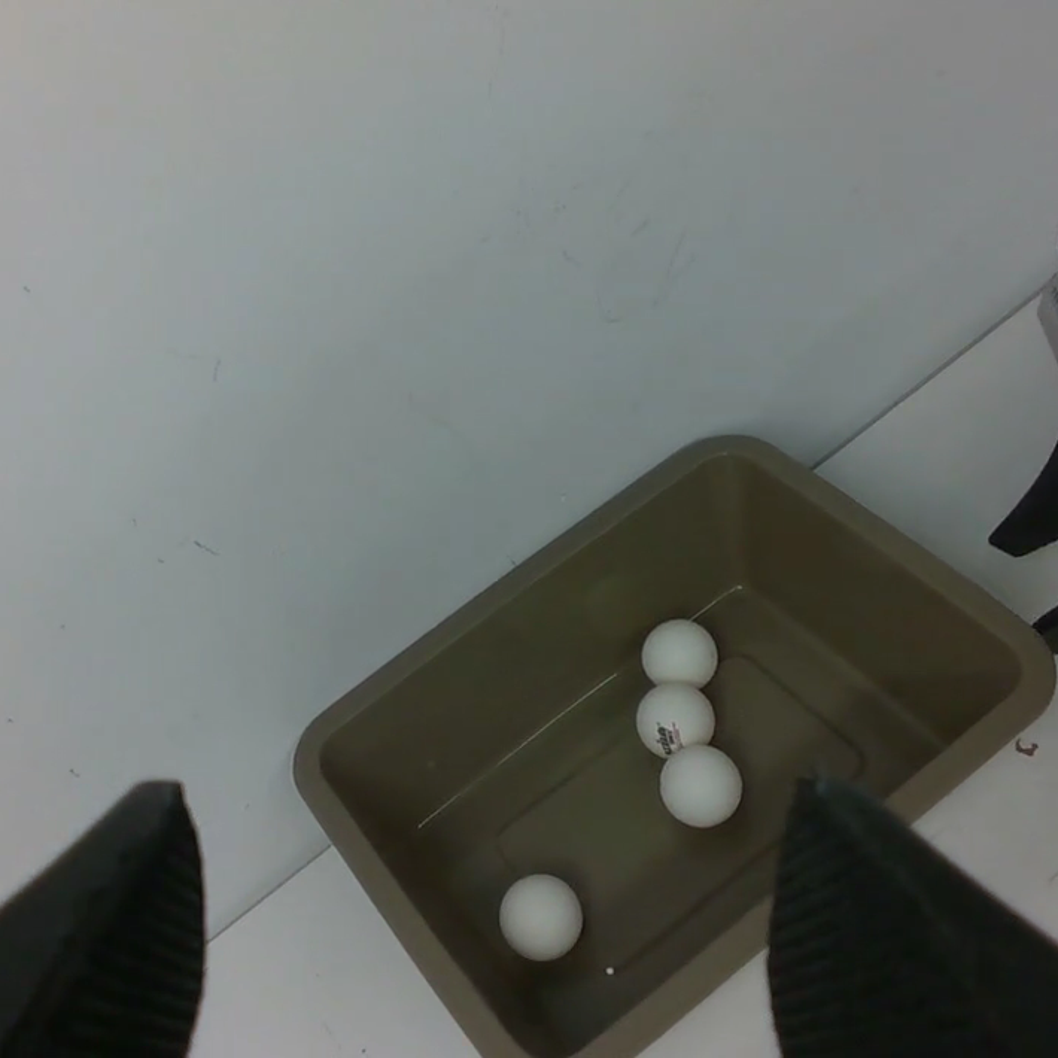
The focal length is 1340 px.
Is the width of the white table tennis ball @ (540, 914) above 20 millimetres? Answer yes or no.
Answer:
Yes
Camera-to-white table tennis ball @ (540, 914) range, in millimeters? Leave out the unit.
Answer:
625
